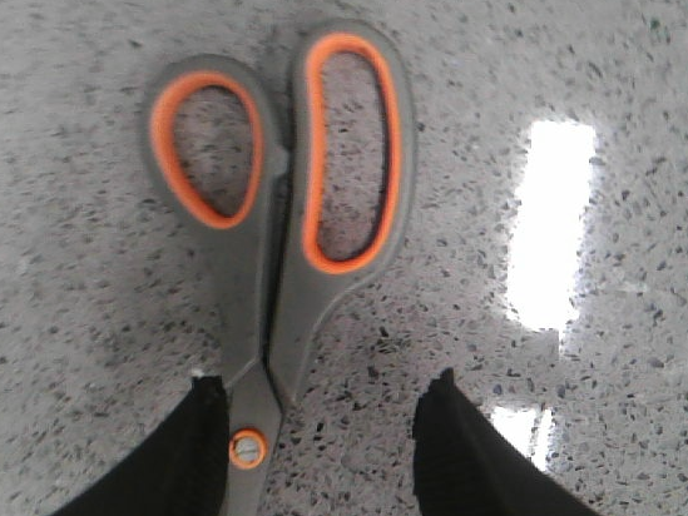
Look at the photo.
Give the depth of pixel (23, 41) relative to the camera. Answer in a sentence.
Pixel (23, 41) sits 7.2 inches from the camera.
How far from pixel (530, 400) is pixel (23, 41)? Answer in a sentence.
Pixel (23, 41) and pixel (530, 400) are 7.1 inches apart.
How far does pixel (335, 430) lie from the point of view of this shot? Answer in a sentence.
Pixel (335, 430) has a depth from the camera of 7.2 inches.
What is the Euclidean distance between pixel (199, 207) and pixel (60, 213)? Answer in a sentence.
The Euclidean distance from pixel (199, 207) to pixel (60, 213) measures 1.8 inches.
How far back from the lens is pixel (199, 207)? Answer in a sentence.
The depth of pixel (199, 207) is 6.8 inches.
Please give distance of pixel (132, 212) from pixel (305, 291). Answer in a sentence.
In the real scene, pixel (132, 212) and pixel (305, 291) are separated by 2.3 inches, point to point.
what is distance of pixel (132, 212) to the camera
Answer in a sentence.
The depth at pixel (132, 212) is 7.2 inches.
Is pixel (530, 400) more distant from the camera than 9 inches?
no
